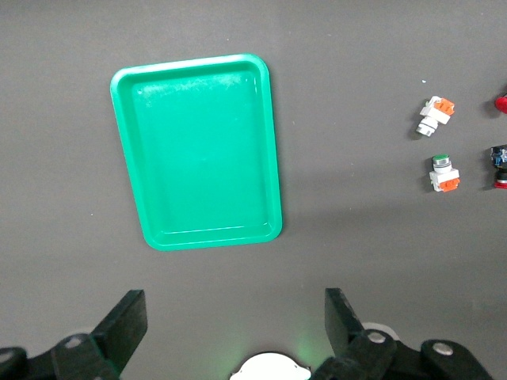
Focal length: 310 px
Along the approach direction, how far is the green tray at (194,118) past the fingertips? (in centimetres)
39.5 centimetres
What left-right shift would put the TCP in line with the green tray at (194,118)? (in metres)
left 0.099 metres
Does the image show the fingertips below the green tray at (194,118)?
yes
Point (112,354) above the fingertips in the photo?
no
